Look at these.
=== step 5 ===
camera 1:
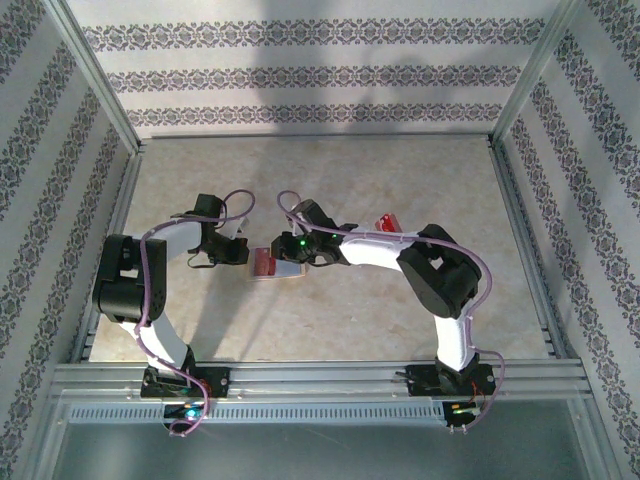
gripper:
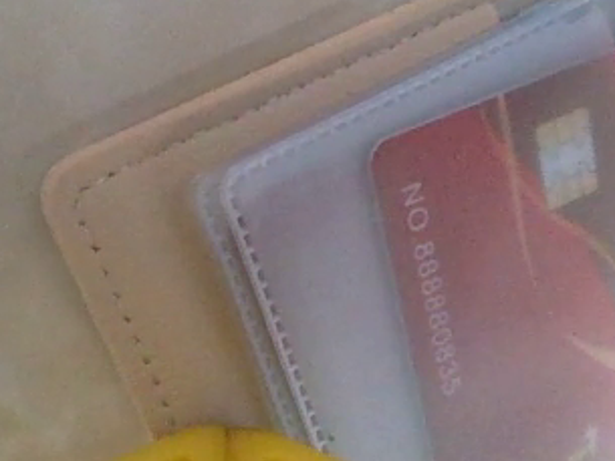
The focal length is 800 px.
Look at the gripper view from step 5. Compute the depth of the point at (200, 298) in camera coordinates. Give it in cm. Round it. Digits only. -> 9
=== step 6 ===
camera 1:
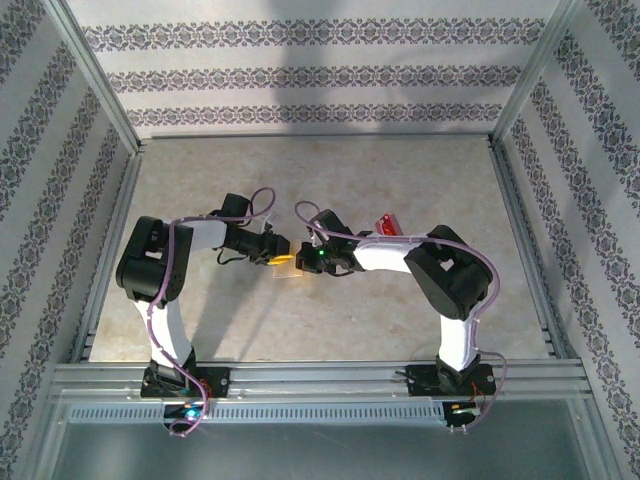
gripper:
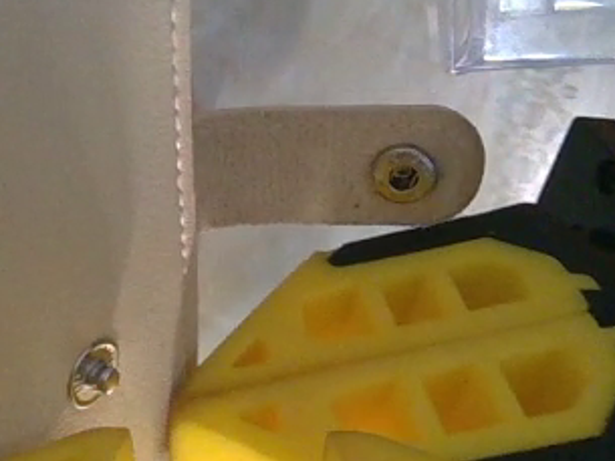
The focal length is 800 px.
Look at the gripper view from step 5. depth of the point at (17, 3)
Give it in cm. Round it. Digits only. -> 7
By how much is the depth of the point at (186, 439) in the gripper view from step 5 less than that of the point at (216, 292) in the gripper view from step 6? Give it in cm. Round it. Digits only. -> 7
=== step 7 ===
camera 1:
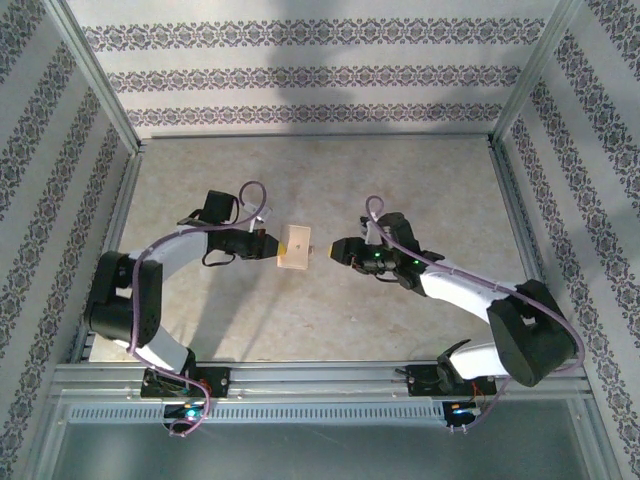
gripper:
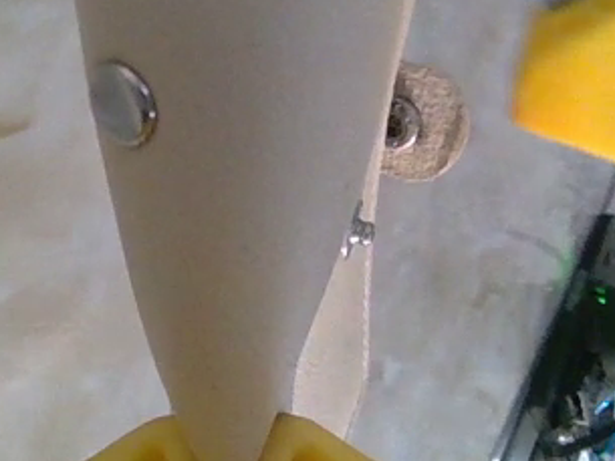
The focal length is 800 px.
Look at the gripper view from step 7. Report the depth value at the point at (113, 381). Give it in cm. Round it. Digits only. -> 21
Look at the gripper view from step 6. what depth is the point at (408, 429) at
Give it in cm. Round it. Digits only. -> 11
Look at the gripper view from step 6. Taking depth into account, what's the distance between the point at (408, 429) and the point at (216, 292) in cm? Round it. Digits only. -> 6
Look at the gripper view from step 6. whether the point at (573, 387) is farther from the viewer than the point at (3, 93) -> yes
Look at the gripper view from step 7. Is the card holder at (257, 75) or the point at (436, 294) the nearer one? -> card holder at (257, 75)
